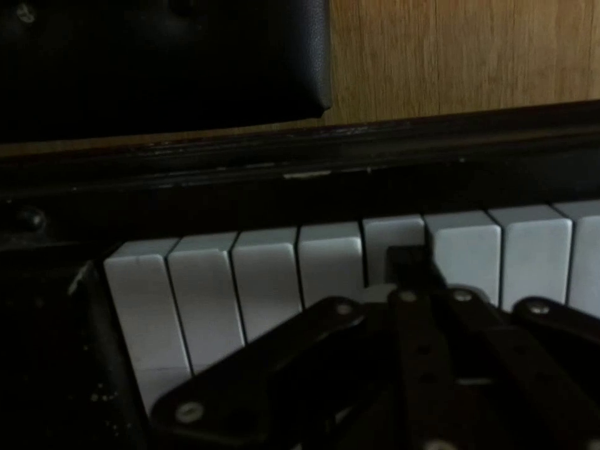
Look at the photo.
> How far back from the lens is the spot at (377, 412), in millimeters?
about 86 millimeters
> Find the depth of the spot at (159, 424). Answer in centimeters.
about 8.1 centimeters
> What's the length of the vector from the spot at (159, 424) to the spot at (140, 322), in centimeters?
about 9.5 centimeters
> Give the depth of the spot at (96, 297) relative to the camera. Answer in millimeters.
about 164 millimeters
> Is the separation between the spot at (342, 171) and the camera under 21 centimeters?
yes
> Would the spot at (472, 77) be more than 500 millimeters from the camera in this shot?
yes
